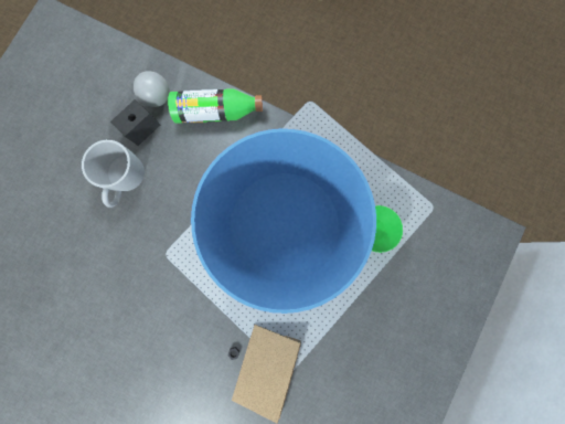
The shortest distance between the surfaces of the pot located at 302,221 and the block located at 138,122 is 0.211 m.
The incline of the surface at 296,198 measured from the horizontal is 0 degrees.
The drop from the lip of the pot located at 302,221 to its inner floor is 0.183 m.
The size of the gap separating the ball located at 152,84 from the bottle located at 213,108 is 0.011 m.
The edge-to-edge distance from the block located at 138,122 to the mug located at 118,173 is 0.017 m.
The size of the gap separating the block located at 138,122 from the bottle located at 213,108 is 0.037 m.
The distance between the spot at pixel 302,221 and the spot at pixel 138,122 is 0.367 m.
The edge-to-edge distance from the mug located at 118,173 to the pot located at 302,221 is 0.175 m.
